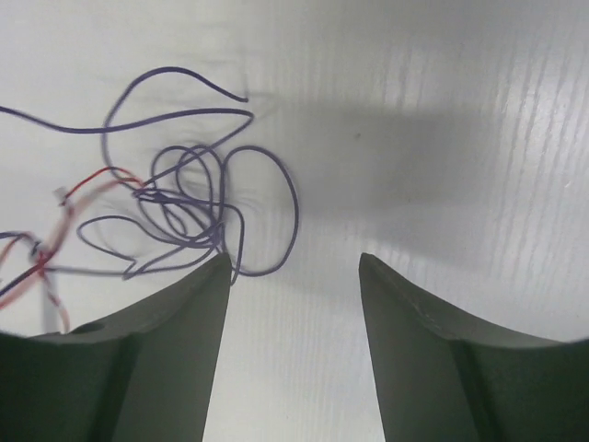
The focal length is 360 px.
What's the distance to the surface at (442, 99) from the camera position? [cm] Roughly is fine. Around 14 cm.
What's the distance to the surface at (331, 297) from the camera position? [cm] Roughly is fine. Around 19 cm.
What's the distance to the surface at (245, 273) from the camera position? [cm] Roughly is fine. Around 20 cm.
What's the distance to the surface at (561, 278) from the camera position? [cm] Roughly is fine. Around 14 cm.
What's the distance to the surface at (155, 233) from the camera position? [cm] Roughly is fine. Around 22 cm.
What's the distance to the surface at (412, 127) from the camera position? [cm] Roughly is fine. Around 14 cm.
